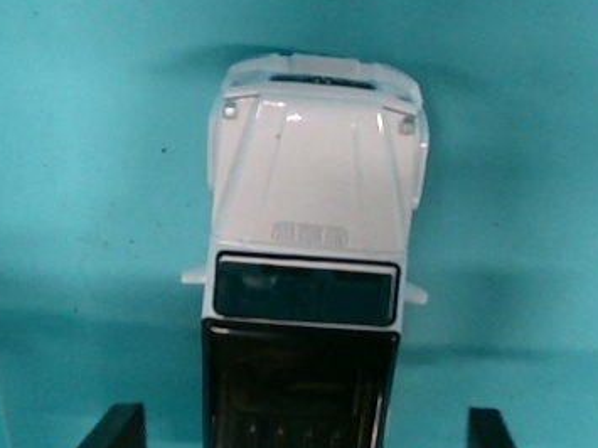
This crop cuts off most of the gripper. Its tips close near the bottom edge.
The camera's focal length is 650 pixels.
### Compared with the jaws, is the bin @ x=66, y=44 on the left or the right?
left

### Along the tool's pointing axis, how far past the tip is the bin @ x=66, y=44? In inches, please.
0.4

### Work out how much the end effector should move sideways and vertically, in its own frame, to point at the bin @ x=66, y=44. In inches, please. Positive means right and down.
[-2.4, -3.8]

